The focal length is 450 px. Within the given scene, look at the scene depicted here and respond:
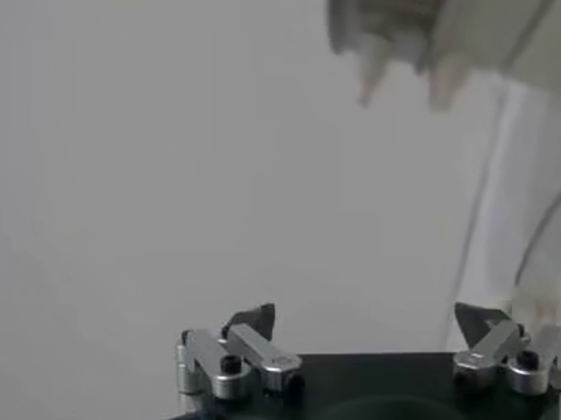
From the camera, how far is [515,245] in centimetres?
44.7

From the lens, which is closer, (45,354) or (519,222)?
(519,222)

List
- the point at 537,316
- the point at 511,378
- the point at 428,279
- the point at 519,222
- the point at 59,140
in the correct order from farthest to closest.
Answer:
the point at 59,140 → the point at 428,279 → the point at 519,222 → the point at 537,316 → the point at 511,378

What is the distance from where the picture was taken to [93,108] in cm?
71.4

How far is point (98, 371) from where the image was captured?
2.536 feet

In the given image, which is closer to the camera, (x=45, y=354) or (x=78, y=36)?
(x=78, y=36)

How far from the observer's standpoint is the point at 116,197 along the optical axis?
28.61 inches

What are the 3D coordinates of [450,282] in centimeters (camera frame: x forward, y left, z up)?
(64.6, -25.5, -10.9)

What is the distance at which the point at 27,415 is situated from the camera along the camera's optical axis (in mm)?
803

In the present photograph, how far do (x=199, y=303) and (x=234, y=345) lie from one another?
0.560 m

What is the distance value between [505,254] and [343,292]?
0.272m

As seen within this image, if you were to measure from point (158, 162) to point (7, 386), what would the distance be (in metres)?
0.457

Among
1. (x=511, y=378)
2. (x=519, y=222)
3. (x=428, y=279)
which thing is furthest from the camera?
(x=428, y=279)

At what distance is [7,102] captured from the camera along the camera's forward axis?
729mm

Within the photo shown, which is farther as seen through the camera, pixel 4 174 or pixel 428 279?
pixel 4 174

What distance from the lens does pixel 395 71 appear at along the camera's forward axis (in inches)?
24.73

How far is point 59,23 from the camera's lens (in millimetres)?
703

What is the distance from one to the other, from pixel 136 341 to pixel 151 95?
389 millimetres

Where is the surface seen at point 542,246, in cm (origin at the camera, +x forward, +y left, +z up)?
(36.6, -23.1, -3.3)

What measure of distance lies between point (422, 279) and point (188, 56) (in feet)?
1.579

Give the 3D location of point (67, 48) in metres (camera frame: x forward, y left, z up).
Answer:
(0.706, 0.312, 0.240)

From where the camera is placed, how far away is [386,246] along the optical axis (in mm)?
660

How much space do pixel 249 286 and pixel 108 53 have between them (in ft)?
1.336
